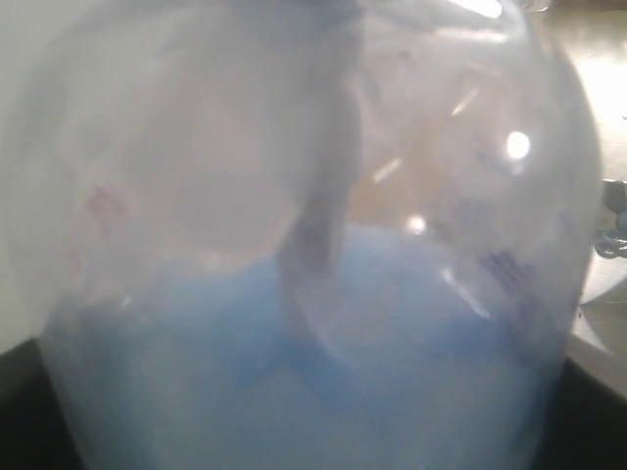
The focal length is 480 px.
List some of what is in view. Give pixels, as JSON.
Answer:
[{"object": "bottle", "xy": [295, 196]}]

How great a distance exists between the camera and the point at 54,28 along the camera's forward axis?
0.31m
